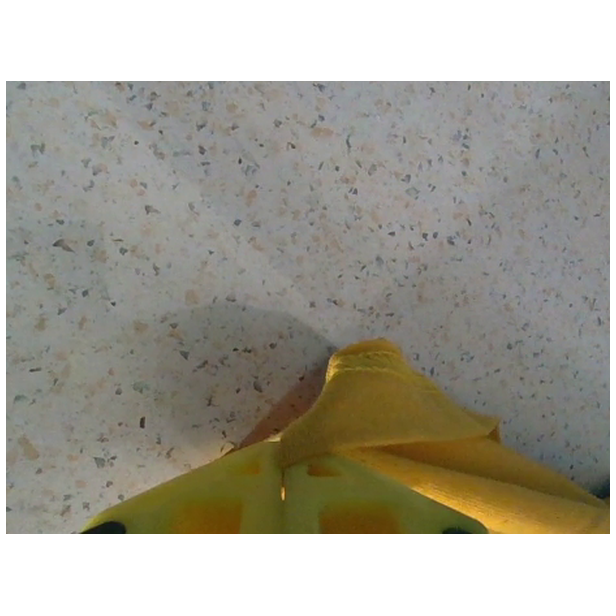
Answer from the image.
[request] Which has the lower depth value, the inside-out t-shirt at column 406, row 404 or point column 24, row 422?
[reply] Point column 24, row 422.
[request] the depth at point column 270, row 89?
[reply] 15.6 cm.
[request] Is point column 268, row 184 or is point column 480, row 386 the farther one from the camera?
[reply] Point column 480, row 386.
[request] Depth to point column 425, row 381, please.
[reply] 19.1 cm.
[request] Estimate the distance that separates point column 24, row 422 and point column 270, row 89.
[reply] 12.1 cm.
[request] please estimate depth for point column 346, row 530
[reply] 7.3 cm.
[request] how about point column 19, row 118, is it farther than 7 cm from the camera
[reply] Yep.
